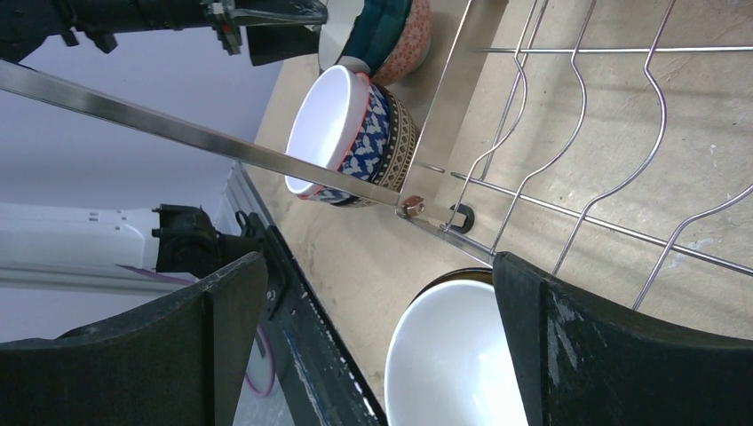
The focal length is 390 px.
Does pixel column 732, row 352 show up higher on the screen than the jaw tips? no
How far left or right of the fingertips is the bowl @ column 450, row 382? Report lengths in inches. 1.7 to the right
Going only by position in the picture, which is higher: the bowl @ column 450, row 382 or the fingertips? the fingertips
